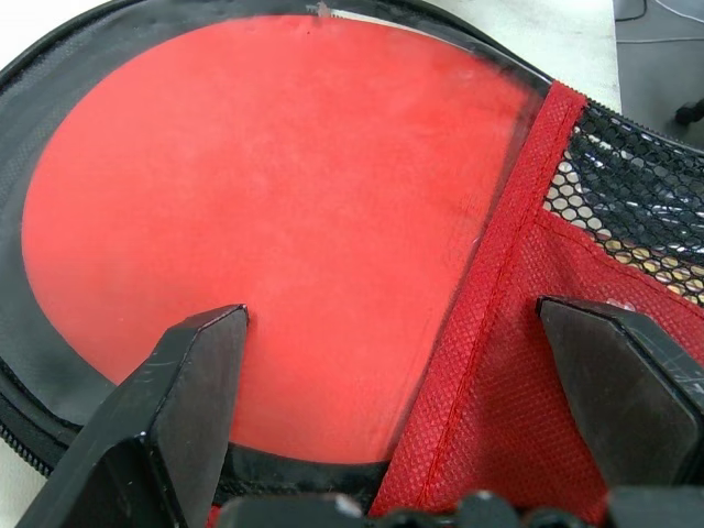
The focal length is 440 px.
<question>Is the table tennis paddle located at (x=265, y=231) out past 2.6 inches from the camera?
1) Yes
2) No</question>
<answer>1</answer>
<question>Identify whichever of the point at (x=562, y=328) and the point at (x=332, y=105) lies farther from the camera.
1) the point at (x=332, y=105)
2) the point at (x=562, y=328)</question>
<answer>1</answer>
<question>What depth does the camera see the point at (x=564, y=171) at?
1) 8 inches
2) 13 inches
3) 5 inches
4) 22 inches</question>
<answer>3</answer>
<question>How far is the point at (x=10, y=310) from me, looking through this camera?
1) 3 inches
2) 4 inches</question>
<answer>2</answer>
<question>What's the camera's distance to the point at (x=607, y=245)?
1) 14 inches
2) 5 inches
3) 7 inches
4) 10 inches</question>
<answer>2</answer>
